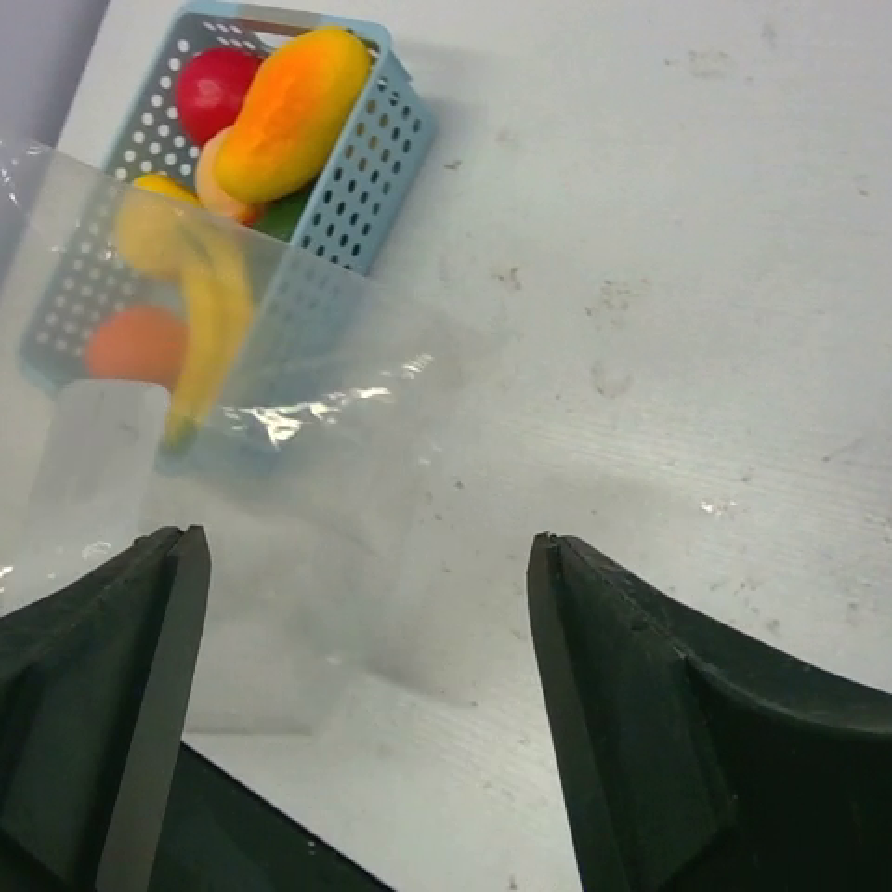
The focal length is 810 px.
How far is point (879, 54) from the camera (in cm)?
40.3
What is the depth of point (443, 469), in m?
0.482
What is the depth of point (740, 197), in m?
0.425
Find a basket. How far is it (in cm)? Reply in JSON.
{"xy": [383, 144], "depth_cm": 50.1}
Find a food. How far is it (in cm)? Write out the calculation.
Pixel: (313, 78)
Opposite edges: (247, 92), (337, 137)
Apparent size = sqrt((337 - 247)^2 + (137 - 92)^2) = 101 px
Real size: about 6.0 cm
Depth = focal length * real size / apparent size = 810 * 6.0 / 101 = 48.1 cm
